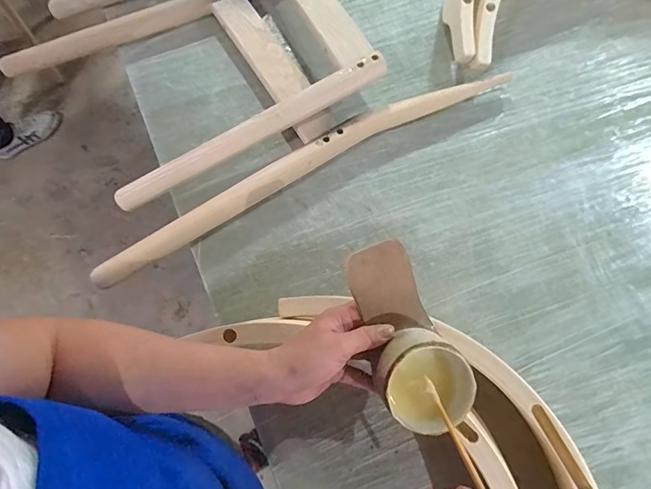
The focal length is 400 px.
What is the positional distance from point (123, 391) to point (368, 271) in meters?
0.24

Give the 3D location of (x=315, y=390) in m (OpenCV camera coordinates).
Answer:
(-0.010, 0.134, 0.371)

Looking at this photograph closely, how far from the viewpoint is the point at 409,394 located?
37.5 cm

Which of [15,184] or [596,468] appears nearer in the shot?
[596,468]

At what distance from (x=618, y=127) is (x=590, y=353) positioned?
378 mm

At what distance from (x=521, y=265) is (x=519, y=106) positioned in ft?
0.92

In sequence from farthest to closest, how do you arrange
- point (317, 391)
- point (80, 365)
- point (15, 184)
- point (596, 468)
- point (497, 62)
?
point (15, 184) > point (497, 62) > point (596, 468) > point (317, 391) > point (80, 365)

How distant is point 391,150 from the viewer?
63.3cm

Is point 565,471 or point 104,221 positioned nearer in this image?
point 565,471

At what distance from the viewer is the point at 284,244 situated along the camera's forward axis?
1.861 ft

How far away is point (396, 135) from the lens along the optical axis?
0.64m

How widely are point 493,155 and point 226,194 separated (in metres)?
0.41

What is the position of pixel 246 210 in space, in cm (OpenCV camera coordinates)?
(-11.4, -5.0, 58.1)

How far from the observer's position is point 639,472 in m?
0.48

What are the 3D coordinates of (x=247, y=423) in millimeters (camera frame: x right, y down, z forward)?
(-243, 551, 1245)

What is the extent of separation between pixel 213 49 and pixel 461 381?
645 millimetres

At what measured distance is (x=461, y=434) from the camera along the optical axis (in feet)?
1.33

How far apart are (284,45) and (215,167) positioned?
284 mm

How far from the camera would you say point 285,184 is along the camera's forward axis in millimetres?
582

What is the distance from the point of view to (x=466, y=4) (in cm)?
66.4

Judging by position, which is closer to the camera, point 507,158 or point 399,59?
point 507,158

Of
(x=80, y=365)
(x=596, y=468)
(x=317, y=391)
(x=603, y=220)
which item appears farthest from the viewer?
(x=603, y=220)

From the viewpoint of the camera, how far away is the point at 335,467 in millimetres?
471
